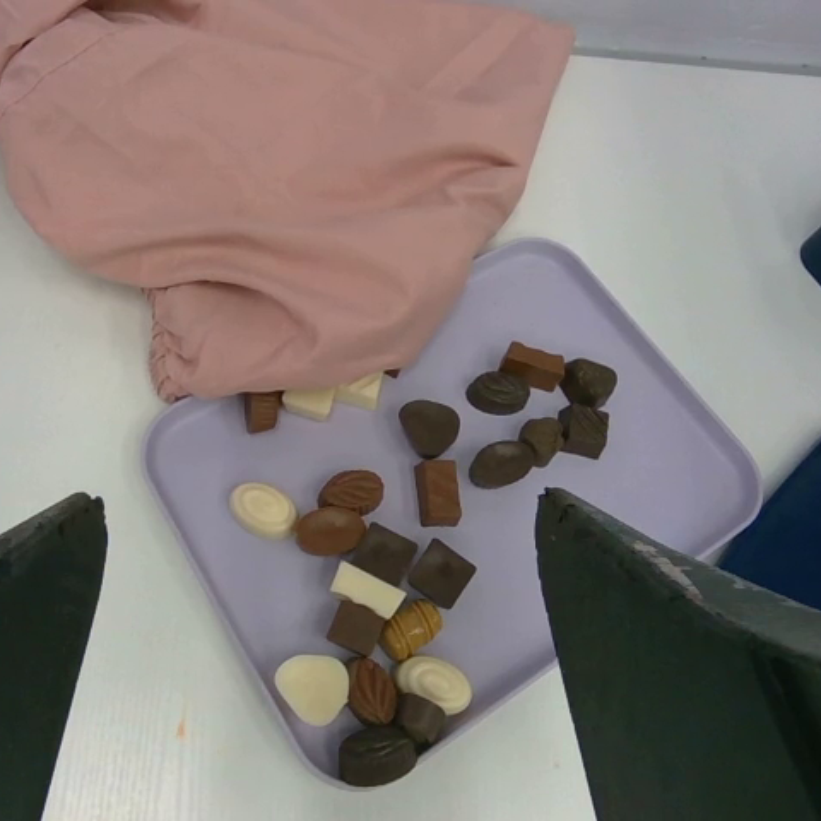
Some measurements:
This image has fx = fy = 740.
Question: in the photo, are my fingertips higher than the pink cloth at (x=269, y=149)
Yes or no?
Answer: No.

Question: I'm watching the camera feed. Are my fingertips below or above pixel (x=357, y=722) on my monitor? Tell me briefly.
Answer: The fingertips appear above pixel (x=357, y=722) in the picture.

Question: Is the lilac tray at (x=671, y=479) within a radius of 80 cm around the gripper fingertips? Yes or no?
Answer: yes

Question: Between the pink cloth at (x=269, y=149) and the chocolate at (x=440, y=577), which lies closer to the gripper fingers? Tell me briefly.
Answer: Go with the chocolate.

